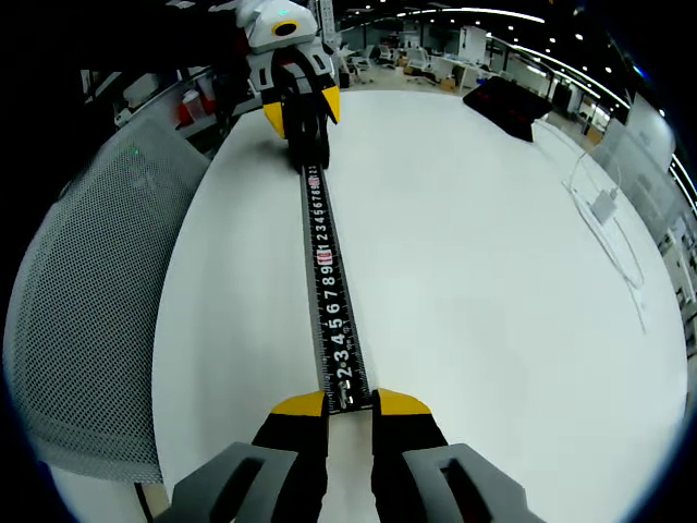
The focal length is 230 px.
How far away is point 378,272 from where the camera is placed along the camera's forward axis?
0.167 metres

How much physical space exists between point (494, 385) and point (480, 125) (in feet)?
1.427

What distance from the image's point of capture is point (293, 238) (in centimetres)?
18.7

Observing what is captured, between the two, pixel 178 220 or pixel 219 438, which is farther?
pixel 178 220

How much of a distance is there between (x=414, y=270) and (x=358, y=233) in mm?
54

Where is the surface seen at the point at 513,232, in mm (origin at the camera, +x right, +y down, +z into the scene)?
(161, -44, 183)

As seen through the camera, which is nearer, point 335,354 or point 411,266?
point 335,354

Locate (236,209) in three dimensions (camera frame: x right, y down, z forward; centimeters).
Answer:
(-11.6, -7.0, 21.1)

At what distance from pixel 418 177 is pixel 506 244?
0.115 m

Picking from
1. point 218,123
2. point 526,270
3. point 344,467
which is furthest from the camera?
point 218,123

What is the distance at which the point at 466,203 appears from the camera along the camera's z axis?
0.662ft

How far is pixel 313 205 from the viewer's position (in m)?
0.198

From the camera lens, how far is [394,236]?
0.183 metres

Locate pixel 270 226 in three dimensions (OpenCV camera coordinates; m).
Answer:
(-0.071, -0.046, 0.195)

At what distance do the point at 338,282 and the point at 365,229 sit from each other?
5.6cm

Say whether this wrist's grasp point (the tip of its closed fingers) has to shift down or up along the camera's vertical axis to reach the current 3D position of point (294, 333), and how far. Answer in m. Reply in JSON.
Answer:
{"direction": "up", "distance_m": 0.024}

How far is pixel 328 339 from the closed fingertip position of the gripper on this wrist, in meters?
0.031

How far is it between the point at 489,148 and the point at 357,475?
414 millimetres

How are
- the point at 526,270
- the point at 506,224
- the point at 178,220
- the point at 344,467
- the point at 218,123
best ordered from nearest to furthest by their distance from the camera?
1. the point at 344,467
2. the point at 526,270
3. the point at 506,224
4. the point at 178,220
5. the point at 218,123

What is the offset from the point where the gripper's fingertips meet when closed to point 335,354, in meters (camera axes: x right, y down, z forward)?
(-0.012, -0.017, 0.003)

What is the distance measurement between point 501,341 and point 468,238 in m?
0.092

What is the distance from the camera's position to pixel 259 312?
0.508 feet

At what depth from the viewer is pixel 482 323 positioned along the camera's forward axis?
143mm

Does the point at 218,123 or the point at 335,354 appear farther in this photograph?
the point at 218,123

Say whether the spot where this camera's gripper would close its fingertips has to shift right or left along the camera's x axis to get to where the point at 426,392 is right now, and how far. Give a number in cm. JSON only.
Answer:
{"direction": "right", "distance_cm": 4.3}

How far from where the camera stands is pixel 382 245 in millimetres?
178

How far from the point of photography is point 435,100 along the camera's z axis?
37.7 cm
